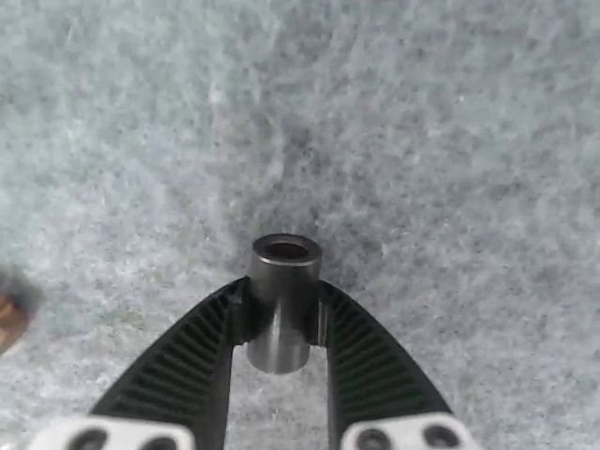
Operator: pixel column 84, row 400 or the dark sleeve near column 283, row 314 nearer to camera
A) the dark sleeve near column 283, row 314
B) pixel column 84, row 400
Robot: A)
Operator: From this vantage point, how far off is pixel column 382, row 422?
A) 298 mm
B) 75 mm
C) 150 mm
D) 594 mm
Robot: B)
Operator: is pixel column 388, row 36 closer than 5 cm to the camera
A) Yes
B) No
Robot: B)
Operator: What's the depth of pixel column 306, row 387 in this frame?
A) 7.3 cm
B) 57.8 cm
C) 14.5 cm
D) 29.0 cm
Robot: C)
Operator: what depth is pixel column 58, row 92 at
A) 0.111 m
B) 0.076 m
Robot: A)
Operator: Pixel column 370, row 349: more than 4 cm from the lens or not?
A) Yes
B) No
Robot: A)
